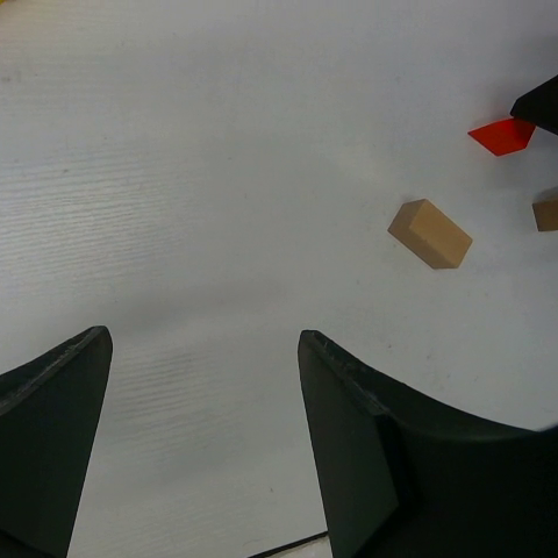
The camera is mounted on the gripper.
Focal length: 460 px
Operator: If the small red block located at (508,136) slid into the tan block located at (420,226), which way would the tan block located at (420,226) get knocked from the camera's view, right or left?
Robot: Left.
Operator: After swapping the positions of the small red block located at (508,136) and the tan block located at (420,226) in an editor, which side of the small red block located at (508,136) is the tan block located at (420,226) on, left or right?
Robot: Right.
